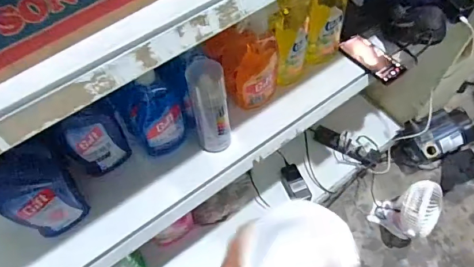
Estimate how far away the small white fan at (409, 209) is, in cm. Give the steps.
Opposite edges: (367, 215), (440, 215)
Actual span across the line of sight: about 23.5 cm
Apparent span = 440 - 367 = 73 px
Focal length: about 380 px
Depth = focal length * actual span / apparent span = 380 * 23.5 / 73 = 122.3 cm
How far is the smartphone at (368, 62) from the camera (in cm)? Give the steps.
Opposite edges: (346, 40), (398, 77)
Actual span across the line of sight: about 15.0 cm
Apparent span = sqrt((398 - 346)^2 + (77 - 40)^2) = 64 px
Depth = focal length * actual span / apparent span = 380 * 15.0 / 64 = 89.1 cm
